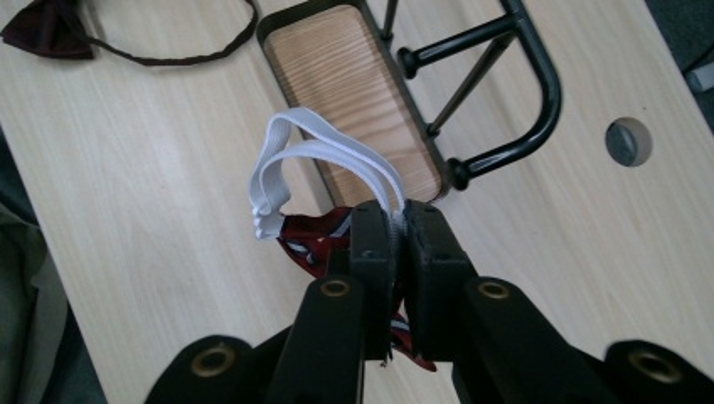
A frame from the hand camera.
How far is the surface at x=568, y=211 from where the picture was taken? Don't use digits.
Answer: Three hundred forty-one millimetres.
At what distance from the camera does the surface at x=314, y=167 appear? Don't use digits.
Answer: Three hundred twenty-four millimetres.
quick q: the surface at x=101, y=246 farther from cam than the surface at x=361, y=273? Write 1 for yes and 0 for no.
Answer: 1
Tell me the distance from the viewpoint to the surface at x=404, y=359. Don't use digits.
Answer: Three hundred seventeen millimetres.
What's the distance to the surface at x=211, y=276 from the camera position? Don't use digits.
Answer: Three hundred nine millimetres.
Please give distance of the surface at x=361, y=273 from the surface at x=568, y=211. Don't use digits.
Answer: Three hundred thirty millimetres.
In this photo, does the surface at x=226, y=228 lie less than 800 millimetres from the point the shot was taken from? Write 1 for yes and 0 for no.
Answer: 1
